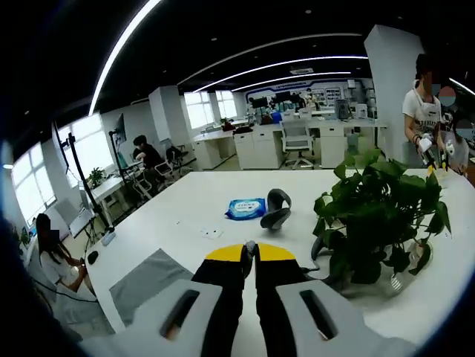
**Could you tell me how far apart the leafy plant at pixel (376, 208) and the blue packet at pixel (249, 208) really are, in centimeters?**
52.1 cm

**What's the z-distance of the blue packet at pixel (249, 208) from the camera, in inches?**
26.2 in

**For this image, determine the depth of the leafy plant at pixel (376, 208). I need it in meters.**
0.196 m

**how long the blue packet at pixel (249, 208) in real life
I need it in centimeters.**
16.3 cm

